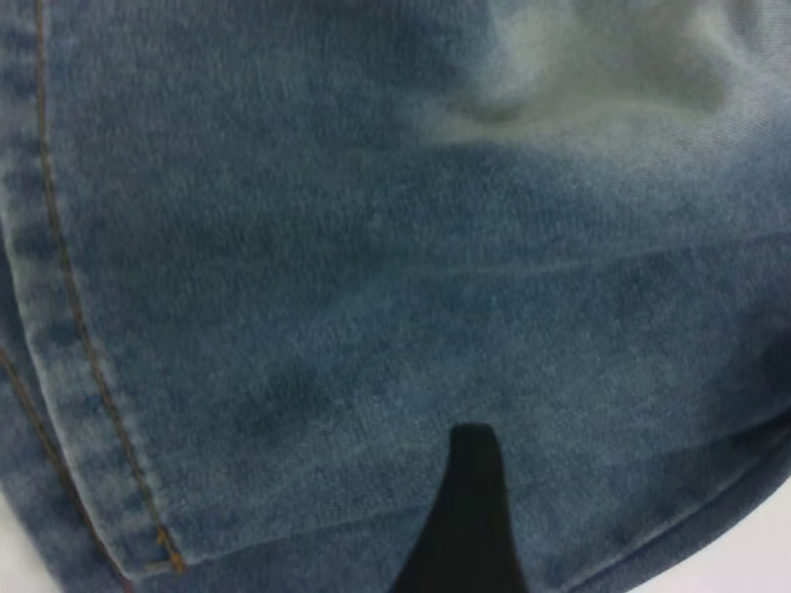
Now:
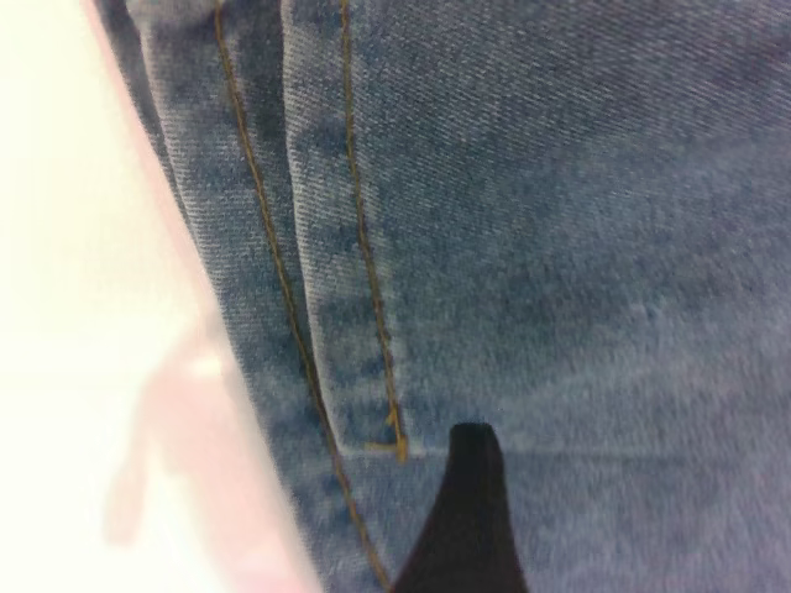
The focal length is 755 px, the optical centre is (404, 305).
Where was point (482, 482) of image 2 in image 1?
on the gripper
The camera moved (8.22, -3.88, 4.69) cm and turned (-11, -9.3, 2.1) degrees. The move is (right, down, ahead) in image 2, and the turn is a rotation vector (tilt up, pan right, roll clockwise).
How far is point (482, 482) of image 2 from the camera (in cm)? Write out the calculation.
Same point in image 1: it moves with the camera, so can't triangulate
Depth ~ 10.5 cm
